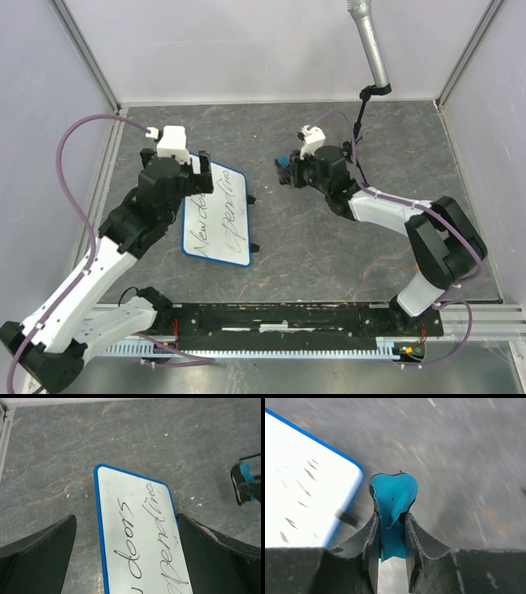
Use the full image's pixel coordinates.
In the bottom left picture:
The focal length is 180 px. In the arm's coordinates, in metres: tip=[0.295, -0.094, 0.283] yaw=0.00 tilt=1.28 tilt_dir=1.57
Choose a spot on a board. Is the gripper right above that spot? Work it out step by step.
Board: pixel (126, 519)
Going straight down, the gripper lands at: (128, 542)
Offset right in the picture ≈ -0.003 m
Offset up in the picture ≈ 0.040 m
Picture right, in the arm's axes = (cos(yaw), sin(yaw)) = (cos(0.00), sin(0.00)) = (1.000, 0.000)
Picture up, in the arm's axes = (-sin(yaw), cos(yaw)) = (0.000, 1.000)
Move = offset right · picture right + offset up · picture up = -0.003 · (1.000, 0.000) + 0.040 · (0.000, 1.000) = (-0.003, 0.040) m
New position = tip + move = (0.295, -0.094) + (-0.003, 0.040) = (0.292, -0.054) m
Distance to move = √((-0.003)² + 0.040²) = 0.040 m
Lined up (within 0.02 m)? 0.040 ≥ 0.02, so no
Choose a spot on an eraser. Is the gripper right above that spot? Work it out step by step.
Eraser: pixel (245, 471)
Going straight down, the gripper lands at: (128, 542)
Offset right in the picture ≈ 0.210 m
Offset up in the picture ≈ 0.121 m
Picture right, in the arm's axes = (cos(yaw), sin(yaw)) = (cos(0.00), sin(0.00)) = (1.000, 0.000)
Picture up, in the arm's axes = (-sin(yaw), cos(yaw)) = (0.000, 1.000)
Move = offset right · picture right + offset up · picture up = 0.210 · (1.000, 0.000) + 0.121 · (0.000, 1.000) = (0.210, 0.121) m
New position = tip + move = (0.295, -0.094) + (0.210, 0.121) = (0.505, 0.027) m
Distance to move = √(0.210² + 0.121²) = 0.242 m
Lined up (within 0.02 m)? 0.242 ≥ 0.02, so no
